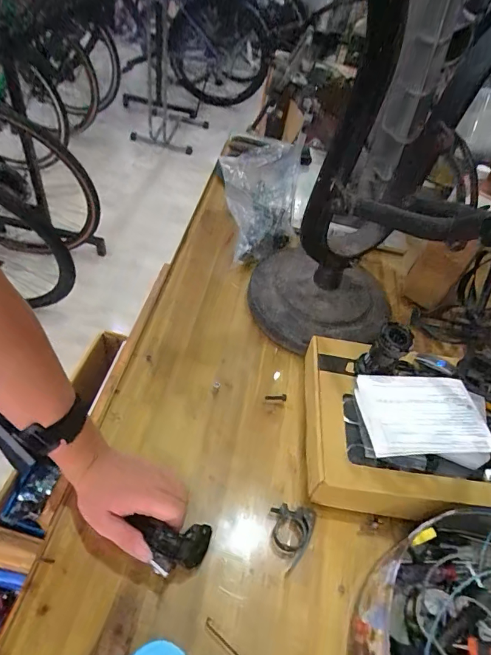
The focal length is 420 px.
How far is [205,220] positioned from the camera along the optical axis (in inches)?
34.12

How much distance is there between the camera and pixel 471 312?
0.76 m

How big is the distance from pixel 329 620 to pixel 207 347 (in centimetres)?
40.2

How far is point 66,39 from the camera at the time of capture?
7.234 ft

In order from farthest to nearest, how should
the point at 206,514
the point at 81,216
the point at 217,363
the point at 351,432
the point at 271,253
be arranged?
the point at 81,216 > the point at 271,253 > the point at 217,363 > the point at 351,432 > the point at 206,514

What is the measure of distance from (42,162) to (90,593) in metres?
1.57

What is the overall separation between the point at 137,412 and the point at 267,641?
12.79 inches

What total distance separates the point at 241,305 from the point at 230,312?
2.2 cm

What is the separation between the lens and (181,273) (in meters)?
0.79

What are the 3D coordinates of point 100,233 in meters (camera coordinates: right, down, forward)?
(-0.675, -0.438, 1.969)

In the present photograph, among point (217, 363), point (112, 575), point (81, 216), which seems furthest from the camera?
point (81, 216)

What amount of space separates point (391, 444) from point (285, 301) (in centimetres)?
29.3

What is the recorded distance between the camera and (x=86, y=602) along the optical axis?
426 mm

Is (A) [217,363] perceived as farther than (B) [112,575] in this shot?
Yes

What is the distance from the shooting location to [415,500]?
0.49m

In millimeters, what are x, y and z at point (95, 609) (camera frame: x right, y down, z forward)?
(-150, 283, 423)

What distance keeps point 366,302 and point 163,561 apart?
1.628 ft

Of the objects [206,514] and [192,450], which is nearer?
[206,514]

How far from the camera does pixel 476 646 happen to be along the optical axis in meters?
0.39

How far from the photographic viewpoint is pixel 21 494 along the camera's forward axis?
670 millimetres

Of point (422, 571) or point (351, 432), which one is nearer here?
point (422, 571)

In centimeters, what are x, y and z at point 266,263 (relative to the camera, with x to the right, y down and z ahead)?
(3.8, -11.8, 77.5)

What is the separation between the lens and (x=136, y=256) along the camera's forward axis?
6.706 feet
